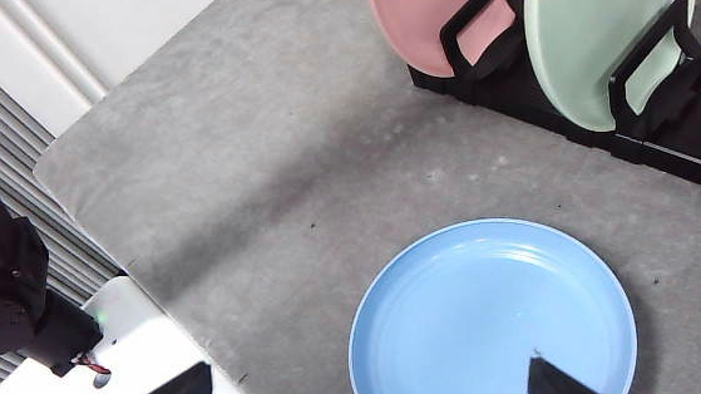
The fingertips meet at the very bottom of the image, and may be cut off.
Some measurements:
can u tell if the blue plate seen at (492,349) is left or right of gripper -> right
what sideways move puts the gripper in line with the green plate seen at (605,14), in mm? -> right: 182 millimetres
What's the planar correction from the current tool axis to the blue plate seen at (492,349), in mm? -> right: 88 millimetres; down: 149 millimetres
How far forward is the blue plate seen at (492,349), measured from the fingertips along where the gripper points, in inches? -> approximately 9.9 inches
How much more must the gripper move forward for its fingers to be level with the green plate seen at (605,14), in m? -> approximately 0.371 metres
